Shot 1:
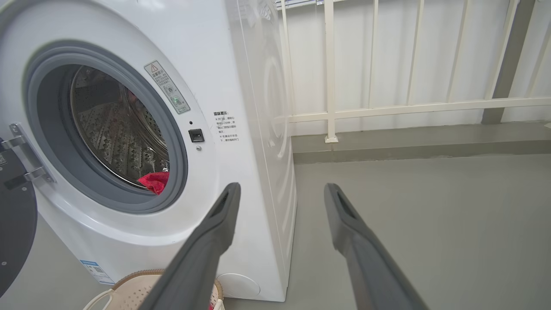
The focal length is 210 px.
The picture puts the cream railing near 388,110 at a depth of 115.5 centimeters.
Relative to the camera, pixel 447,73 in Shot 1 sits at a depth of 106.4 centimeters.
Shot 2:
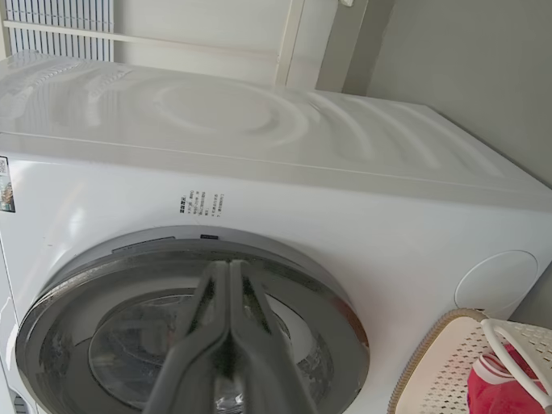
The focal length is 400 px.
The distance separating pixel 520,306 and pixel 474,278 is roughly 12.5 centimeters.
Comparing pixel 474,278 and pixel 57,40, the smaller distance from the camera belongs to pixel 474,278.
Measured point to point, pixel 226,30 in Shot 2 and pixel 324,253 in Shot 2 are 106.6 centimeters apart.
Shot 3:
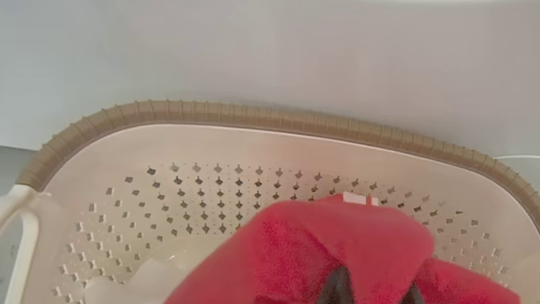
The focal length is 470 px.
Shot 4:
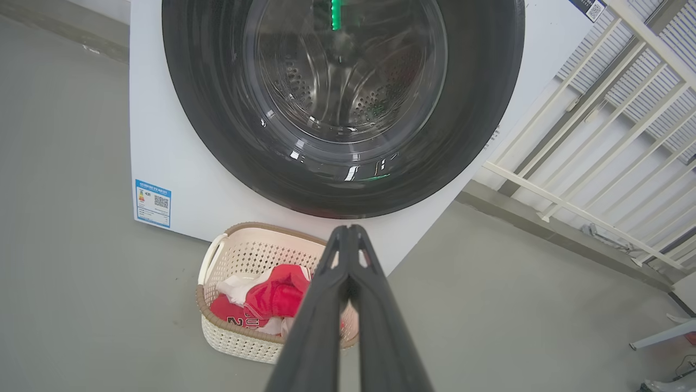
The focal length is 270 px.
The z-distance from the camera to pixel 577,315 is 115.8 centimeters.
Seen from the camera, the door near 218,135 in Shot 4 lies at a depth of 41.6 centimeters.
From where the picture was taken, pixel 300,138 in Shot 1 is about 137.6 centimeters away.
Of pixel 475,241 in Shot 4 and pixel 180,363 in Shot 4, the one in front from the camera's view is pixel 180,363 in Shot 4.
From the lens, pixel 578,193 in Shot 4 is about 173.1 centimeters away.
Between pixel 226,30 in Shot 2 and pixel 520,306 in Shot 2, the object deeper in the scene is pixel 226,30 in Shot 2.
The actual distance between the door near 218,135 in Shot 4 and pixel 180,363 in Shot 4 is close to 38.2 centimeters.
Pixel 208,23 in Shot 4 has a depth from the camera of 33.9 centimeters.
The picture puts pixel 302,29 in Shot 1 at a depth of 111.0 centimeters.
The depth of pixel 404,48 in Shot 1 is 106.3 centimeters.
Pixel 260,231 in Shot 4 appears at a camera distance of 55.7 centimeters.
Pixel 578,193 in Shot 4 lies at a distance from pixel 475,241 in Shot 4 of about 107.2 centimeters.
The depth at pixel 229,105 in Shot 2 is 66.5 centimeters.
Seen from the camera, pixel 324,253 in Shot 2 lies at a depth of 49.4 centimeters.
